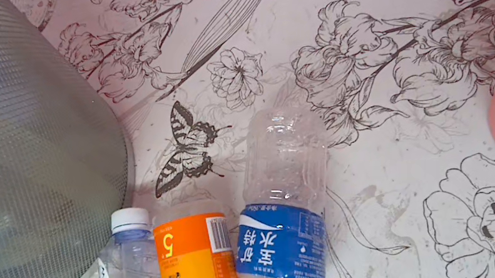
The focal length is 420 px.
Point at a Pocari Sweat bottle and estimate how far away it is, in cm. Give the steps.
Position in the image: (281, 235)
Edges: (239, 228), (324, 231)
Size in pixels = √((324 − 239)² + (231 − 228)²) = 85 px
Physical size ≈ 6.1 cm
Depth = focal length × physical size / size in pixels = 420 × 6.1 / 85 = 30.1 cm
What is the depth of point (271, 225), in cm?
29.3
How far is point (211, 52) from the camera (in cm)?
43.6
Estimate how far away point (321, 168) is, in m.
0.36
